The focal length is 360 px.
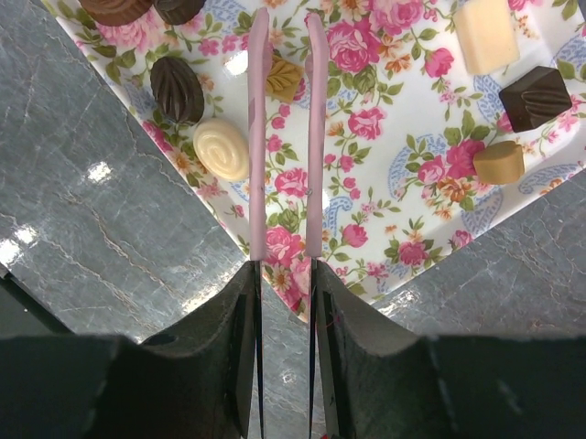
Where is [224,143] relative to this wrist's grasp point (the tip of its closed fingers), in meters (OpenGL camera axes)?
(-0.033, 0.061, -0.039)

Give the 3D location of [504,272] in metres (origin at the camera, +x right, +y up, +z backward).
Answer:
(0.140, -0.034, -0.233)

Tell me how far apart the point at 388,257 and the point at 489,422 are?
0.20 metres

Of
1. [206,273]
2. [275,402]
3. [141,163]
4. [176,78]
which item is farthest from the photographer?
[275,402]

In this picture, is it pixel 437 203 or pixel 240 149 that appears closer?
pixel 240 149

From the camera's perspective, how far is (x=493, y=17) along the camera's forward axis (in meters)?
0.17

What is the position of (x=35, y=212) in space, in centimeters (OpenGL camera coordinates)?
(-15.3, 0.4, -21.2)

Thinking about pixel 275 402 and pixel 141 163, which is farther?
pixel 275 402

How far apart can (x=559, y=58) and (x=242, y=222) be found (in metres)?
0.20

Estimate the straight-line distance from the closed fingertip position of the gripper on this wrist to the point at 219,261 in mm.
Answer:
87

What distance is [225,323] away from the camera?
0.08 meters

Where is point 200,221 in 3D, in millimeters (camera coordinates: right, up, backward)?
(-55, -1, -217)

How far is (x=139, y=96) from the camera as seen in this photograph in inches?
7.41

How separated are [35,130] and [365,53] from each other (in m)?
0.19

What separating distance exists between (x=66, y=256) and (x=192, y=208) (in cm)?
8.6

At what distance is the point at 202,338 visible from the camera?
2.88 inches

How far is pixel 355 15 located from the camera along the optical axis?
0.18 m

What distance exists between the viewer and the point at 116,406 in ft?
0.11

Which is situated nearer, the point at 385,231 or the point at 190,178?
the point at 190,178

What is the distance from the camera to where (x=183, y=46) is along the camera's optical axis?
0.19 meters

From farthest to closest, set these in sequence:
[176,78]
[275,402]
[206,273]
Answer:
[275,402]
[206,273]
[176,78]

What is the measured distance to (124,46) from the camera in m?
0.19

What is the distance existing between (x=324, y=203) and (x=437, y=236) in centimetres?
7.2

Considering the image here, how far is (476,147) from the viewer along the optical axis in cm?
20.7

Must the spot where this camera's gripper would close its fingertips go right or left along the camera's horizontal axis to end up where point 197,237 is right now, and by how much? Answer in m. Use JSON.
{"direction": "left", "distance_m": 0.056}

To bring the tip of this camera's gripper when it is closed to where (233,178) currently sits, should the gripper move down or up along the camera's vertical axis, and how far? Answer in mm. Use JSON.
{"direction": "up", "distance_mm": 43}

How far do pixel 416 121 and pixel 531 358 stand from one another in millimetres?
188
